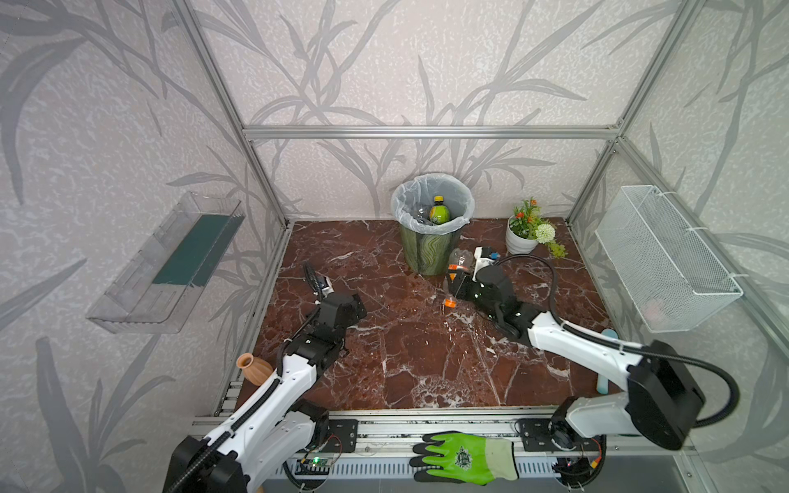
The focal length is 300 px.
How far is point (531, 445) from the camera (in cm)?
73.6
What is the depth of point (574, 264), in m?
1.099
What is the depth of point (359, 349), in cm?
89.6
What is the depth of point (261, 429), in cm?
45.5
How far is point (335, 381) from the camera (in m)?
0.839
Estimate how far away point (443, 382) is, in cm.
83.8
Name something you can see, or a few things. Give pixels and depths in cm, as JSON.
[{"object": "green and black work glove", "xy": [456, 457], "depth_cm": 70.8}]
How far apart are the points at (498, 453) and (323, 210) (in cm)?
100.1
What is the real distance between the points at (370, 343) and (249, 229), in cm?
57.6
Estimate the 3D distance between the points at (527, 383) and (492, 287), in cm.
39.3
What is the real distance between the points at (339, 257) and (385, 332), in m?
0.348
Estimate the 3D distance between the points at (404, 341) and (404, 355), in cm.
4.1
